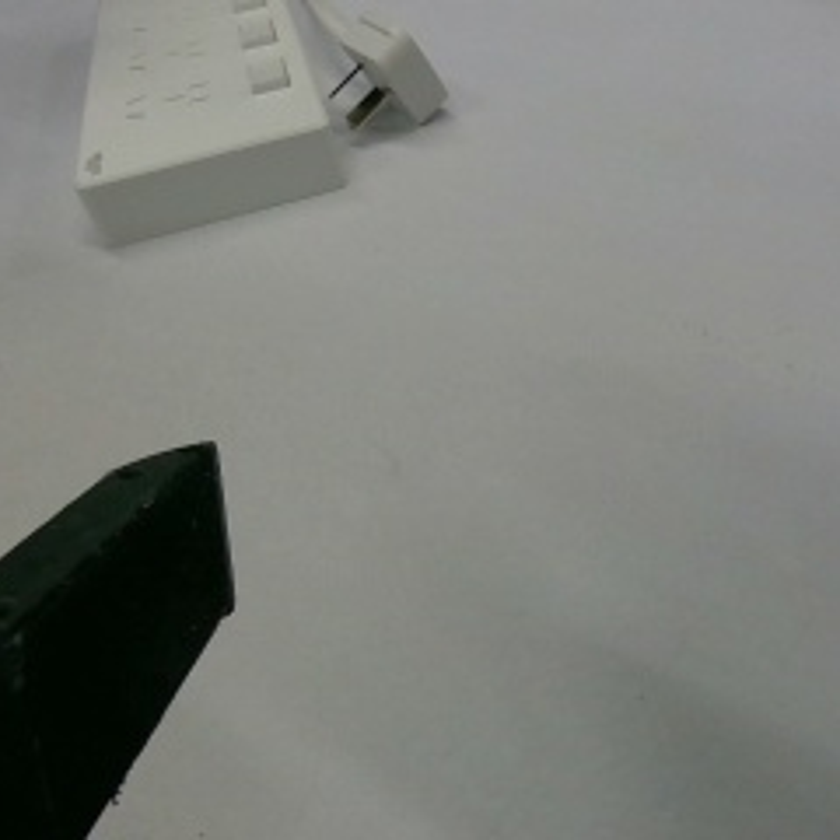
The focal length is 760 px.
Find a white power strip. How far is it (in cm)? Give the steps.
Location: (208, 141)
Edges: (81, 131), (308, 72)
Span in the image = √((308 - 81)² + (131 - 72)²) = 235 px
Physical span ≈ 8.3 cm
Depth = focal length · physical span / span in the image = 760 · 8.3 / 235 = 26.8 cm
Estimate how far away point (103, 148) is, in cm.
25.9
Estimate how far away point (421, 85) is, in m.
0.283
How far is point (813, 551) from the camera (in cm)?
15.8
